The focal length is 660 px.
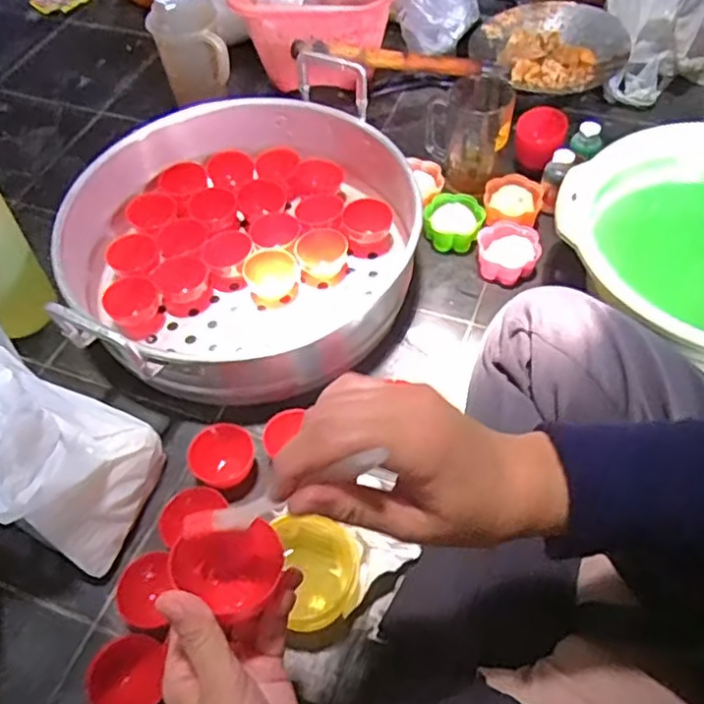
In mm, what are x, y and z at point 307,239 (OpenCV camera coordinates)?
(-49, -123, 723)

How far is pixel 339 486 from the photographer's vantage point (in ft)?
0.891

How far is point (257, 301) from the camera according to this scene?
0.712 metres

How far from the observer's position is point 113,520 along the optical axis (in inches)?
21.45

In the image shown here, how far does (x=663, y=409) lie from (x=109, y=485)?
0.430 meters

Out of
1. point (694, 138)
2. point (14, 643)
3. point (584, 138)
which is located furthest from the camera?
point (584, 138)

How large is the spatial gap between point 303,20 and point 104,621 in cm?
71.1

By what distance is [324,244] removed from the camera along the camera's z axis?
72.7cm

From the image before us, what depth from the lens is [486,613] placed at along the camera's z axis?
0.505 meters

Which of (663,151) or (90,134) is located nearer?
(663,151)

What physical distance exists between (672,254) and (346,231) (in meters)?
0.369

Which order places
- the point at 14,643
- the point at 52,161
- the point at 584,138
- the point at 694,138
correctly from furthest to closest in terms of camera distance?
the point at 52,161, the point at 584,138, the point at 694,138, the point at 14,643

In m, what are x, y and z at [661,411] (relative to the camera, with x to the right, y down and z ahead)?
(0.214, 0.041, 0.459)

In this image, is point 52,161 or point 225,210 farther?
point 52,161

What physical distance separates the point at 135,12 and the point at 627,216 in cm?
87.5

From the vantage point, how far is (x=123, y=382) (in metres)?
0.649

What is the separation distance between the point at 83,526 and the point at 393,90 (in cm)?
64.3

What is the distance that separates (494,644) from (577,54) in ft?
2.486

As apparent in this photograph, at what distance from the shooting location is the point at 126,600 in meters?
0.501

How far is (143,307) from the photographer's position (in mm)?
698

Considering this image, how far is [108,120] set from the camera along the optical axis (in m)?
0.907

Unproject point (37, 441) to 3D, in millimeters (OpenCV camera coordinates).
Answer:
(-231, 66, 486)

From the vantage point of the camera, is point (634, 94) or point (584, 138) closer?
point (584, 138)
